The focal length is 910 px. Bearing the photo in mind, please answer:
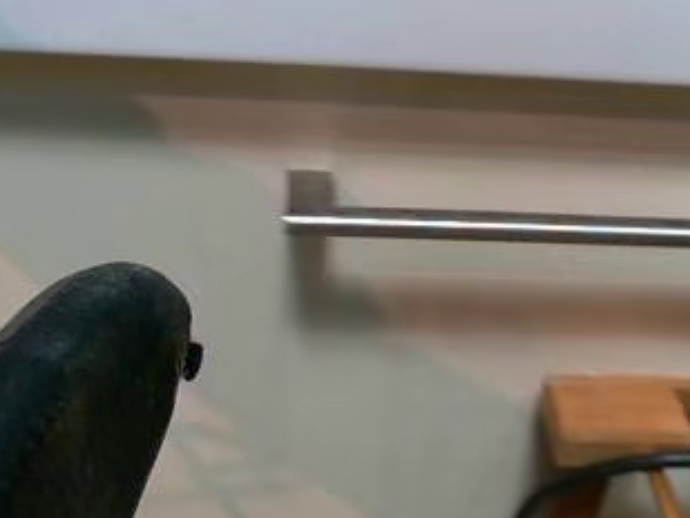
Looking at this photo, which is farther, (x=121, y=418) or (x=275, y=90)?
(x=275, y=90)

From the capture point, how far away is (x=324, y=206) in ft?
1.003

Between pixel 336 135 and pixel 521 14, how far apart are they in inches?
2.90

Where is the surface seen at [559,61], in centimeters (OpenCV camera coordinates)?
(6.6, -6.1, 27.4)

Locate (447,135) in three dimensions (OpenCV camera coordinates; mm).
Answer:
(34, -42, 302)

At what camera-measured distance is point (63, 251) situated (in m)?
0.329

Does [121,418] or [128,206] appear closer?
[121,418]

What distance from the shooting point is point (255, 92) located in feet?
0.966

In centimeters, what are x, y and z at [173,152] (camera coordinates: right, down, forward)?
(-5.8, -3.6, 30.7)

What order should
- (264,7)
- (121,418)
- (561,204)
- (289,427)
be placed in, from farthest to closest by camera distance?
(289,427) → (561,204) → (264,7) → (121,418)

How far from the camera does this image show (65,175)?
1.021 ft

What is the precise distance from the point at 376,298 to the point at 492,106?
3.42 inches

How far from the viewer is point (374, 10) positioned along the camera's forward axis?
26.6cm

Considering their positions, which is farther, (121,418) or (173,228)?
(173,228)

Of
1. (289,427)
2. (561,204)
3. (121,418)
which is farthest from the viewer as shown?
(289,427)

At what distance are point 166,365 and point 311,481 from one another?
12.08 inches

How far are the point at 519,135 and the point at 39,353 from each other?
246 mm

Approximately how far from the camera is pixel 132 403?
8.9 cm

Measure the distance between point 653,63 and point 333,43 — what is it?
99 millimetres

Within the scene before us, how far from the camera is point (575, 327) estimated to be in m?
0.347

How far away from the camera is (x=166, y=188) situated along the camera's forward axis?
315 millimetres

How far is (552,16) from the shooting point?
0.266 metres
